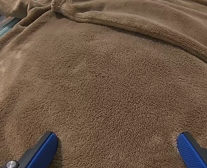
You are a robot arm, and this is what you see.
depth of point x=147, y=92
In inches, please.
5 inches.
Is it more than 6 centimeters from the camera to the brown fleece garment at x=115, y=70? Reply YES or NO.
YES.
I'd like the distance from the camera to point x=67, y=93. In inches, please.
5 inches.
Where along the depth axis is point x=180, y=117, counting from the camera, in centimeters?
11 centimeters.
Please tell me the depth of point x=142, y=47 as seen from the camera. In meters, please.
0.17 meters.
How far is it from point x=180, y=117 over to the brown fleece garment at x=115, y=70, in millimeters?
78 millimeters.
